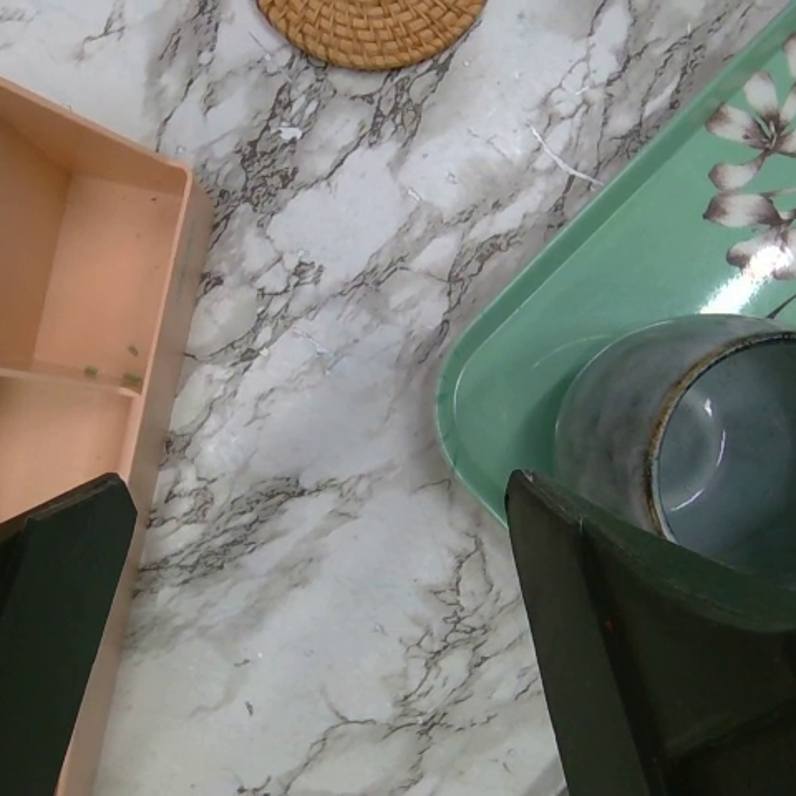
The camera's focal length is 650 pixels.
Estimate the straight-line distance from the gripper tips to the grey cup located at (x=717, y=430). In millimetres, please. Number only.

189

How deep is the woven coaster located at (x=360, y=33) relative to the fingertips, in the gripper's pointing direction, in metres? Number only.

0.203

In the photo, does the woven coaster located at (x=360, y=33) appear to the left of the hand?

No

